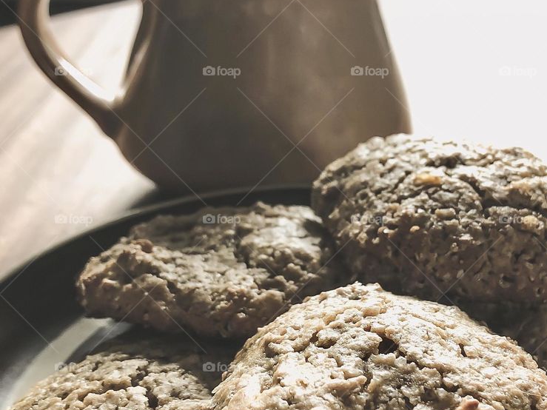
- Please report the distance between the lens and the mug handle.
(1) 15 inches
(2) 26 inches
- 1
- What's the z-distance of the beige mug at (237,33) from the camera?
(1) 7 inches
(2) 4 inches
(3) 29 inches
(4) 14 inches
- 4
